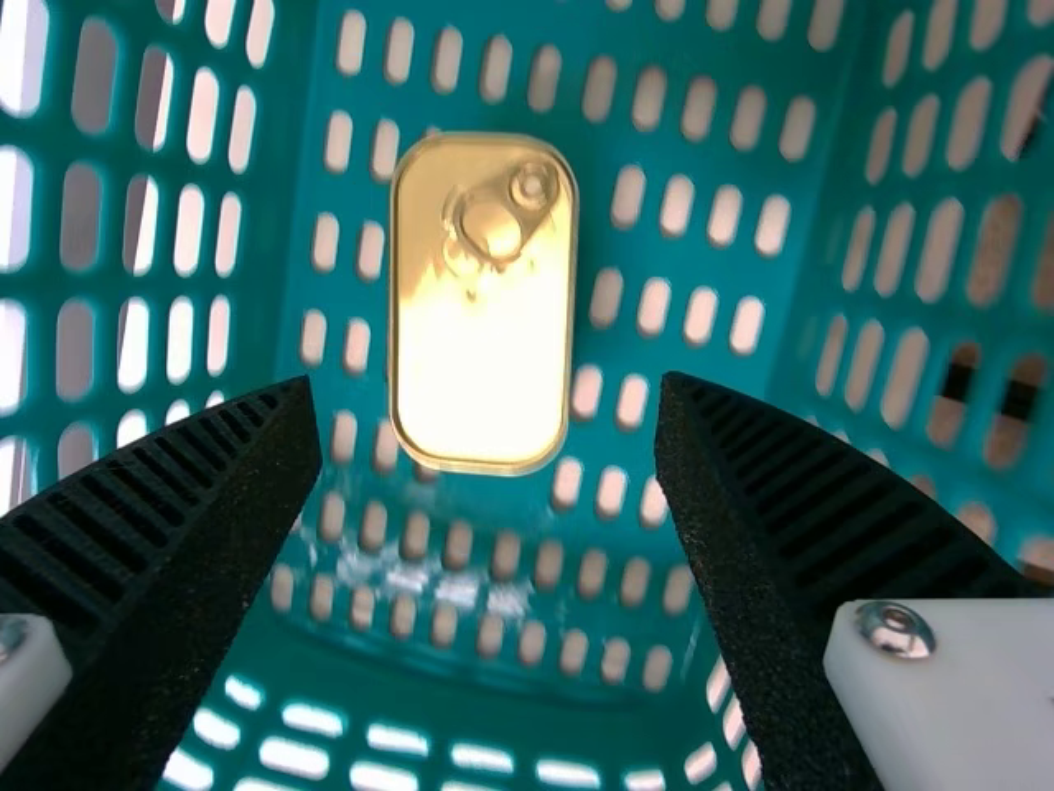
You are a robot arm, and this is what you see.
[request] If we cropped this photo down to only its left half, would the part of the basket at [814, 177] still be in it?
[reply] no
[request] If this photo were cropped to just its left half, would most of the basket at [814, 177] survive the crop?
[reply] no
